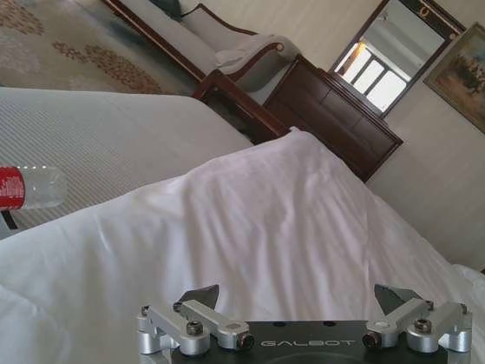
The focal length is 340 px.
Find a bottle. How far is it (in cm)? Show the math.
Location: (28, 187)
Endpoints: (33, 166), (33, 208)
Span in the image = 208 - 166 = 42 px
True span ~ 6.1 cm
Distance from the camera = focal length * true span / span in the image = 340 * 6.1 / 42 = 49.4 cm
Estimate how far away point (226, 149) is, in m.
1.283
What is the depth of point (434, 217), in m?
3.484
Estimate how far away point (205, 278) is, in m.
0.381
